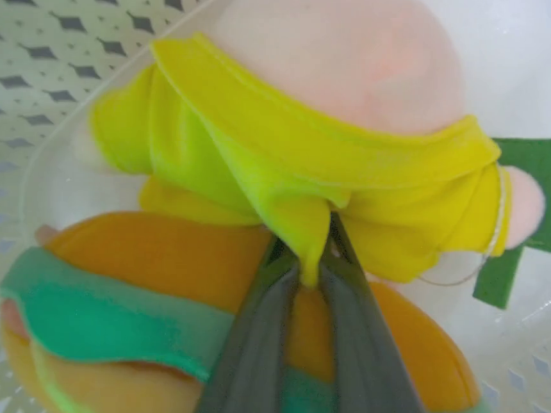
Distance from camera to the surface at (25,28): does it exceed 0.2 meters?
No.

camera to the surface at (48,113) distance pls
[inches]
The camera is 5.5 inches from the surface at (48,113).

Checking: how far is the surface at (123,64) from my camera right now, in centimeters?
Somewhere near 13.8 centimeters.

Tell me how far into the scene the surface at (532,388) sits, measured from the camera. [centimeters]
Its depth is about 11.1 centimeters.

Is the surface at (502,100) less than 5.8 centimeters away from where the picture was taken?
No.

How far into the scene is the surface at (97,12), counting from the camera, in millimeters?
Around 115 millimeters.

